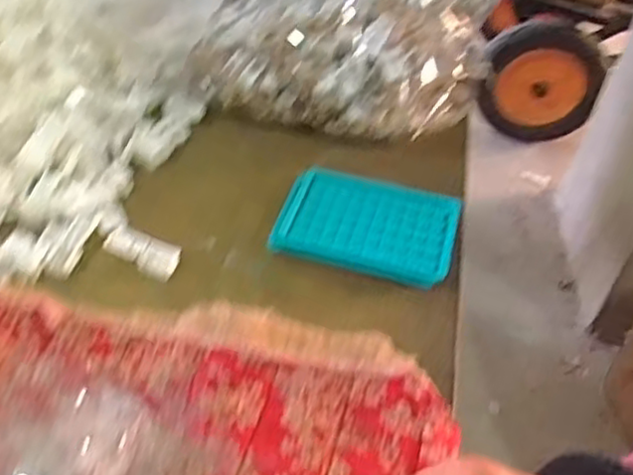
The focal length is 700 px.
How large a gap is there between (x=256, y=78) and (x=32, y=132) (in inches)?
7.87

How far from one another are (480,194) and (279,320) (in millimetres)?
1328

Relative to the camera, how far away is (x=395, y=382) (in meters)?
0.46

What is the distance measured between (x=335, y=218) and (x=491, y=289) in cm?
94.9

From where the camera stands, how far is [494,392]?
4.166ft

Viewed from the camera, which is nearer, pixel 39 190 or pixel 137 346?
pixel 137 346

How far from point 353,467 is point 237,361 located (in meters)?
0.10

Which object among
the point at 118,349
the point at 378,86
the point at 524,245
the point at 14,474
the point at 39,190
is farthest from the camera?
the point at 524,245

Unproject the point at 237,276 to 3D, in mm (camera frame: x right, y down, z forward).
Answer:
(-60, 29, 524)

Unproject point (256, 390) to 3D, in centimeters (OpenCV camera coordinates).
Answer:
(-3.7, 9.5, 43.8)

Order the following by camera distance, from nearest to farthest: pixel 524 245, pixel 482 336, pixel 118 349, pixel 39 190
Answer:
pixel 118 349 → pixel 39 190 → pixel 482 336 → pixel 524 245

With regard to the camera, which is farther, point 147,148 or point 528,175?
point 528,175

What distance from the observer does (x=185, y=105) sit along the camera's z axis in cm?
65.5

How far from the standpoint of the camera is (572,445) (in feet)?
4.08

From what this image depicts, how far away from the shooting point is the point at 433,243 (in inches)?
21.47

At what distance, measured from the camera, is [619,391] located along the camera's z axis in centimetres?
125.5

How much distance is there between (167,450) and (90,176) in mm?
268

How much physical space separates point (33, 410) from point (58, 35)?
358mm

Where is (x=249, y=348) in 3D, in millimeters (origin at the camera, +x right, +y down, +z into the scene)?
(-43, 72, 453)

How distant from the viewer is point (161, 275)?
1.716ft

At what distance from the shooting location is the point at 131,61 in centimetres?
64.4

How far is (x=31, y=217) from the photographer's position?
0.55 meters

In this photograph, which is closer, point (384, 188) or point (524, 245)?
point (384, 188)
